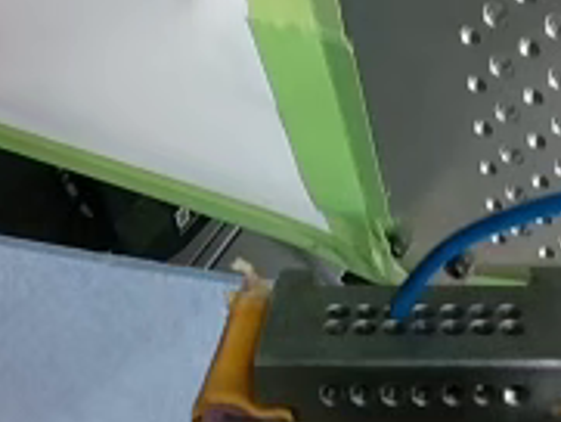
pixel (289, 345) vs pixel (265, 134) nearer = pixel (289, 345)
pixel (485, 100) depth (from camera) = 306 mm
depth at pixel (20, 38) = 468 mm
pixel (326, 85)/pixel (330, 252) farther from lens = pixel (330, 252)
camera range to pixel (395, 116) = 339 mm
